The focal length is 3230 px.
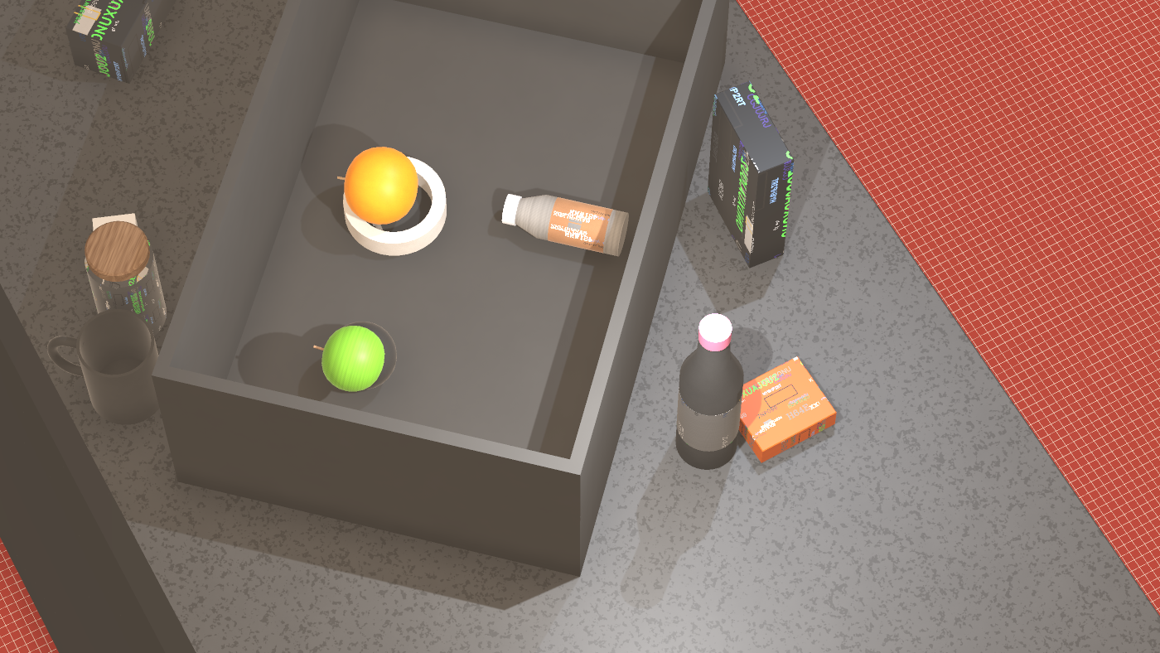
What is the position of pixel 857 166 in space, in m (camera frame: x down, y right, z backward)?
(-0.206, 0.358, -4.170)

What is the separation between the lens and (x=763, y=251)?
3.210 metres

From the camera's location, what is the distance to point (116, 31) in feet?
10.760

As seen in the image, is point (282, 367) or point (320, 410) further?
point (282, 367)

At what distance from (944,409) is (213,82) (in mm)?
825

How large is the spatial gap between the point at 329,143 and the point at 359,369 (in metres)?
0.339

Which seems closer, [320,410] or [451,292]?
[320,410]

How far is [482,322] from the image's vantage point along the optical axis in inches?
125.80

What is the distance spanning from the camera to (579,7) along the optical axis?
3303mm

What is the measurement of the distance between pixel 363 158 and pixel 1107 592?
83.5 centimetres

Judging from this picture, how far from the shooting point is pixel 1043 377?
4.023 meters

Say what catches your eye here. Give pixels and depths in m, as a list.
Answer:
- jar (124, 272): 3.067 m

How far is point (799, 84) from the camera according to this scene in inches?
166.55

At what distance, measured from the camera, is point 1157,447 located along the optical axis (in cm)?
397.7

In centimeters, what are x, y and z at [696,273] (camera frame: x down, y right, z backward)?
(-5.3, 11.6, -322.6)

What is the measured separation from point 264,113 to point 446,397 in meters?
0.331

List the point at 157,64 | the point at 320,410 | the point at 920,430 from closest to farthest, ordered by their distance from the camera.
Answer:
the point at 320,410 < the point at 920,430 < the point at 157,64

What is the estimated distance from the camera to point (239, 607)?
3052 mm
